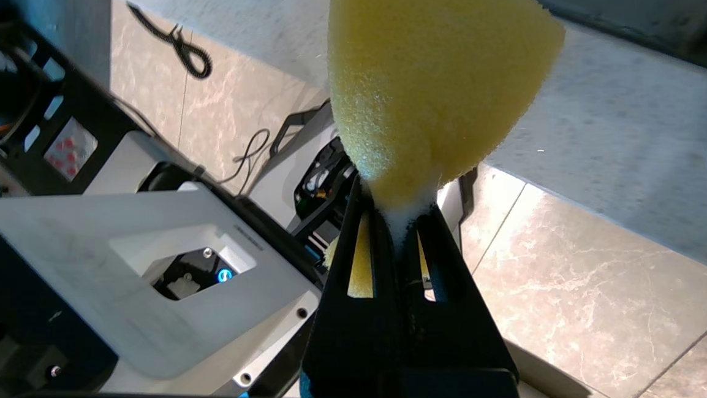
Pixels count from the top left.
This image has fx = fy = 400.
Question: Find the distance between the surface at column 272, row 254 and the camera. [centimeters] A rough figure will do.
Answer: Looks like 41 centimeters.

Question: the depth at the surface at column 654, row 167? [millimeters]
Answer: About 239 millimeters from the camera.

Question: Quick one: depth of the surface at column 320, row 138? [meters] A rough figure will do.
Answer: 1.02 meters.

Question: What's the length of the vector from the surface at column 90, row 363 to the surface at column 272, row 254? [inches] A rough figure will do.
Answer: About 9 inches.

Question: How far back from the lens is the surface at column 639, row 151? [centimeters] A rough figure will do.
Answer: Roughly 24 centimeters from the viewpoint.

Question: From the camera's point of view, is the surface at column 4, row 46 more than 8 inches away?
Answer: yes

